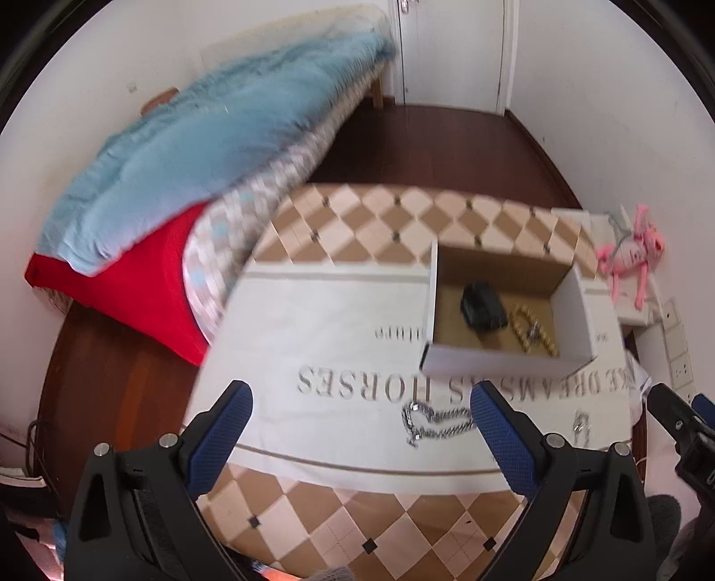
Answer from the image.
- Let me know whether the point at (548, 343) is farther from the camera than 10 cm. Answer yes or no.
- yes
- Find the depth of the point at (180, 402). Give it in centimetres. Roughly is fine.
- about 72 cm
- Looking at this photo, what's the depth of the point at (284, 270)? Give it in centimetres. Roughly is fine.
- about 37 cm
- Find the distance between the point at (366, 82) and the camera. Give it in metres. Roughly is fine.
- about 1.04 m
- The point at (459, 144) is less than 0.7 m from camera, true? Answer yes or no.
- no
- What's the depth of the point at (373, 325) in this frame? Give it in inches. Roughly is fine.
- about 12 in
